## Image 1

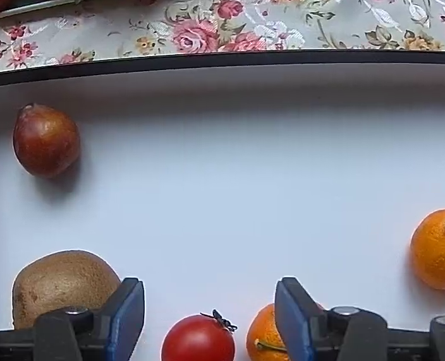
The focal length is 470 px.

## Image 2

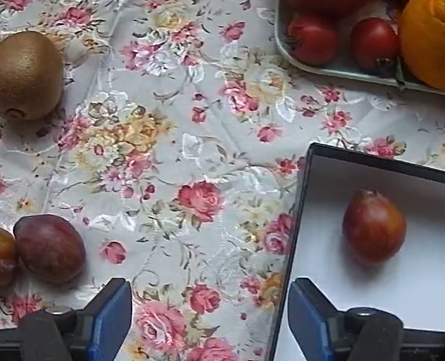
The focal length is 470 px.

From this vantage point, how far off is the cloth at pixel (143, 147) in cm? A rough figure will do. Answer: ~29 cm
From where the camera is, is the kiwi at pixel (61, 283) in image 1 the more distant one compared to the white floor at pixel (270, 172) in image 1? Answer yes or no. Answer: no
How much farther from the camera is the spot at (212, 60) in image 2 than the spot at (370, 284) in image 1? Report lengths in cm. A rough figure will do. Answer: 6 cm
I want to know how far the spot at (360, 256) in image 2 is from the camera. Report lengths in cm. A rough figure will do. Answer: ~25 cm
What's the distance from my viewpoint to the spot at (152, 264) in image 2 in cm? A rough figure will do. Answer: ~27 cm
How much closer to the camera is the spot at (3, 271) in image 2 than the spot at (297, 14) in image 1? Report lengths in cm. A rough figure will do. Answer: 6 cm
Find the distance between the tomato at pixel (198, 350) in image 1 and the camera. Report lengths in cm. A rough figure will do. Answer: ~21 cm
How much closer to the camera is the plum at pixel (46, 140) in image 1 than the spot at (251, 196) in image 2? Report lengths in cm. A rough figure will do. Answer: 5 cm
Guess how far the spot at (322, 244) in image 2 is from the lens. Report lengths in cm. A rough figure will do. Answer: ~27 cm
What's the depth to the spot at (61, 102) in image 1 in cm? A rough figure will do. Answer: ~26 cm
